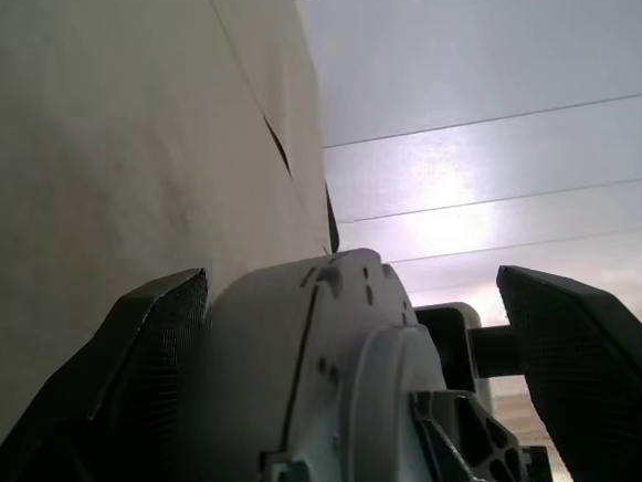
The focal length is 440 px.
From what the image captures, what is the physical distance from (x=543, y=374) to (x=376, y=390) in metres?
0.034

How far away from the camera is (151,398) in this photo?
6.9 centimetres

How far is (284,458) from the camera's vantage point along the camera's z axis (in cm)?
6.1

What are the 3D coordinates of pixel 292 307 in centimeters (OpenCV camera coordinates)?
(-0.6, 1.4, 8.9)

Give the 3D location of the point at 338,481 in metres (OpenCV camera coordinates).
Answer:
(0.003, 0.040, 0.071)

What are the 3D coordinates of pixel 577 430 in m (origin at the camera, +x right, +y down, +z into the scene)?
(0.045, 0.033, 0.075)

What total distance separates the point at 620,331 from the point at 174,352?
7.5cm

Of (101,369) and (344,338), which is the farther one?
(344,338)

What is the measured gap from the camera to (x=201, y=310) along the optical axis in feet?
0.320

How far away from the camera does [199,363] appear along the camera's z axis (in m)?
0.086

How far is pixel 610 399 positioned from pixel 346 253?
5.8 cm

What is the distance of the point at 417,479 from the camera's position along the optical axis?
79 mm

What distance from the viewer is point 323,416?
2.90 inches

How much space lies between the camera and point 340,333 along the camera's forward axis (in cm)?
8.9

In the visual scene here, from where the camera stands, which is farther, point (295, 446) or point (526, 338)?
point (526, 338)

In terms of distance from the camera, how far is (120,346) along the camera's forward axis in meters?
0.066

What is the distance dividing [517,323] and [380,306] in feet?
0.104

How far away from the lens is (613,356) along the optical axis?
0.215 feet

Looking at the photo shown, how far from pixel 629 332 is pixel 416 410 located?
0.135 feet

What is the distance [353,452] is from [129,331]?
43mm

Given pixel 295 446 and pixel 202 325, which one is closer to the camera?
pixel 295 446
